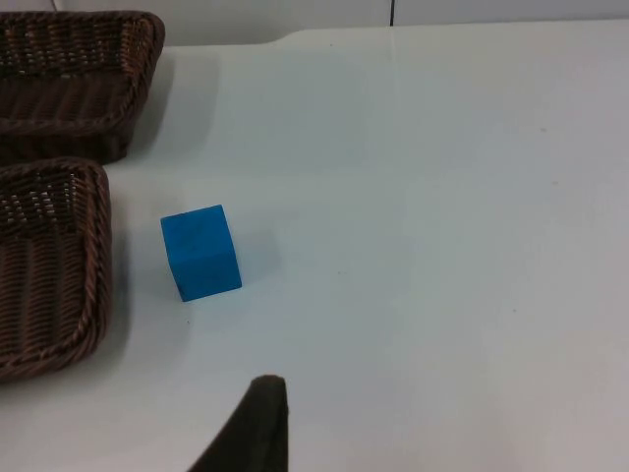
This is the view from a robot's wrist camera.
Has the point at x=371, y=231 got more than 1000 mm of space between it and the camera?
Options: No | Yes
No
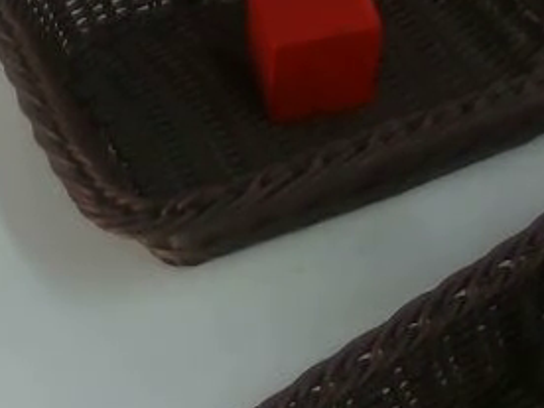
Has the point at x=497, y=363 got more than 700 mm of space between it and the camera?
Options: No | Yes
No
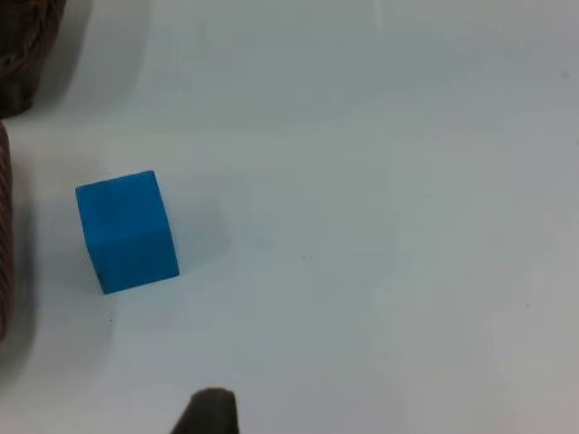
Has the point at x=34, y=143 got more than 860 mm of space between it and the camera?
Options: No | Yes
No
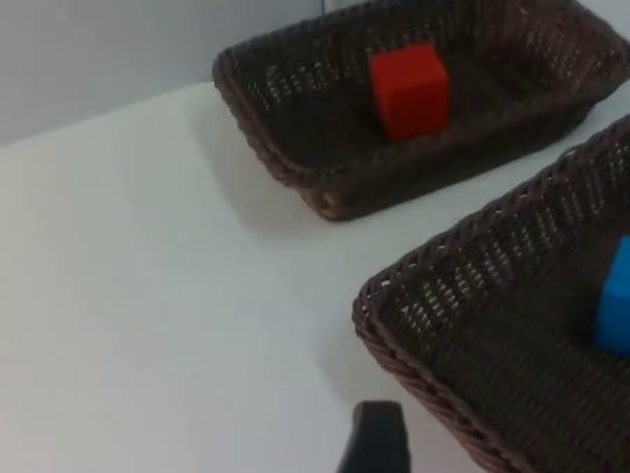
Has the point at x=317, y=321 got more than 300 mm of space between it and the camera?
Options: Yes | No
Yes
